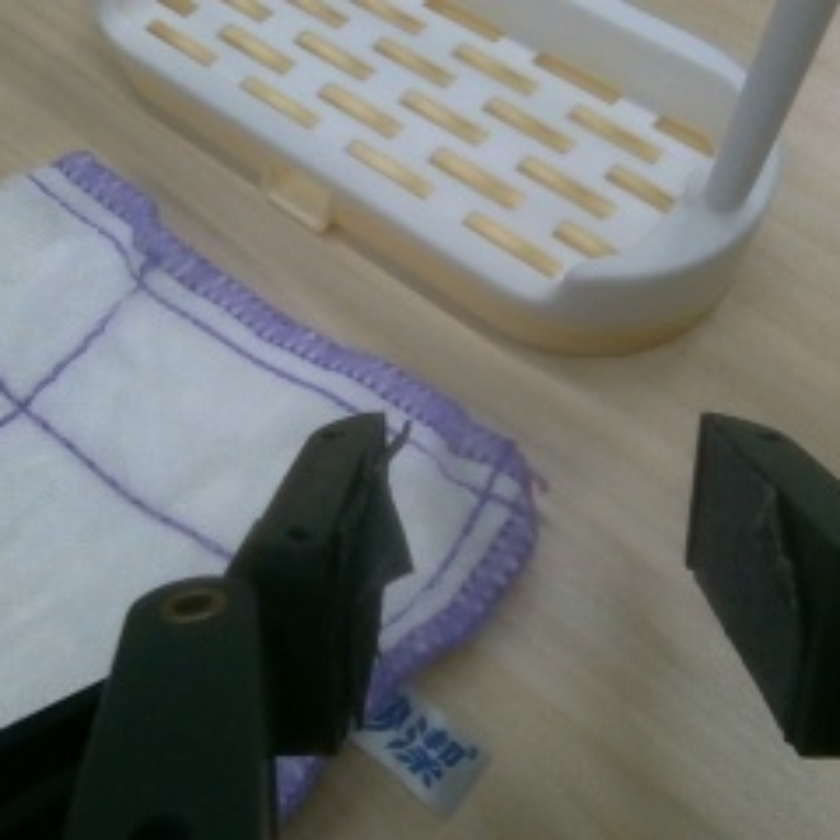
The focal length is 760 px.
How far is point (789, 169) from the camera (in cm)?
16.9
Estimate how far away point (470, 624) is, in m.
0.13
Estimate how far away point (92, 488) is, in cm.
14.4
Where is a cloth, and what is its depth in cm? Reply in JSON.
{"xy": [15, 446], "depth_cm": 14.8}
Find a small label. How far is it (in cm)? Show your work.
Location: (407, 736)
Edge pixels: (379, 710), (468, 789)
Size in pixels = √((468 − 379)² + (789 − 710)²) = 119 px
Real size ≈ 1.9 cm
Depth = focal length × real size ÷ size in pixels = 760 × 1.9 ÷ 119 = 12.1 cm
